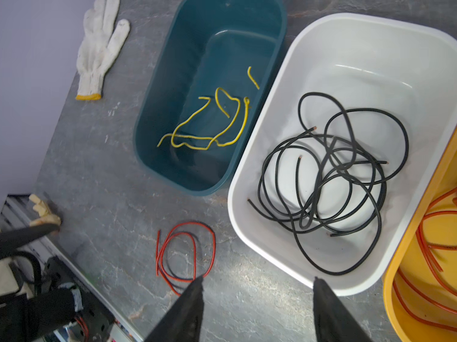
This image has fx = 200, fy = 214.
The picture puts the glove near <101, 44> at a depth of 16.4 inches.
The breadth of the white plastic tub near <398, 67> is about 6.4 inches.
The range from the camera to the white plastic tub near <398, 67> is 8.7 inches.
